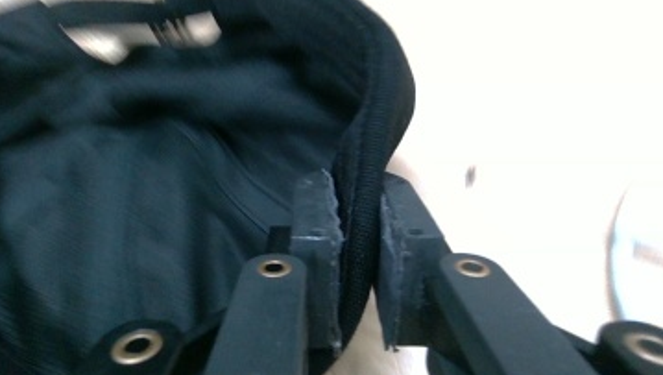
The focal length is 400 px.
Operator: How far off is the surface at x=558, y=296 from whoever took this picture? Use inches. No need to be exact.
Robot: 5 inches
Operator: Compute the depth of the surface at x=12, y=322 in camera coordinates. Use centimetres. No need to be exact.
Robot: 12 centimetres
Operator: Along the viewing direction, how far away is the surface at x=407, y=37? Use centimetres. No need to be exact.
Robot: 20 centimetres
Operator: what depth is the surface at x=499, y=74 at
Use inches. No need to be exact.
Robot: 7 inches
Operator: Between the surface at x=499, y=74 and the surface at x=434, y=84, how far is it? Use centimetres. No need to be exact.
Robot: 3 centimetres
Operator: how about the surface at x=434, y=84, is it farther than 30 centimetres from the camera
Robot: no
